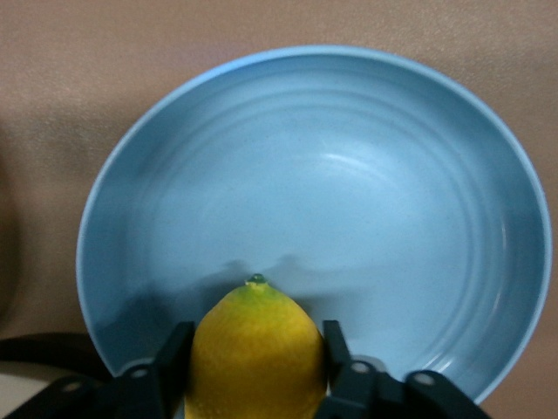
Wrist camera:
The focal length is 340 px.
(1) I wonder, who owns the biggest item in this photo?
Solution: Can't tell from the photo.
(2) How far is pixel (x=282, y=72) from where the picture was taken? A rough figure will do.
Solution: 12cm
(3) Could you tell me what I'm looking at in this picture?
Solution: A black gripper is holding a yellow lemon at the edge of a round blue plate on a brown surface.
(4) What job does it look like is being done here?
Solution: It looks like a lemon is being put on or picked up from a plate.
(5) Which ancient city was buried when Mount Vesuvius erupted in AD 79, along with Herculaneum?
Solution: Pompeii
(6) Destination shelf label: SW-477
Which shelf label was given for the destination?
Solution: SW-477
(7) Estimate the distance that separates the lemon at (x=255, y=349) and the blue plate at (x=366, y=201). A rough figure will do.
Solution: 8cm
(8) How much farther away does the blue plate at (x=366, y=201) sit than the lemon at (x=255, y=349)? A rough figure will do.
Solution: 3cm
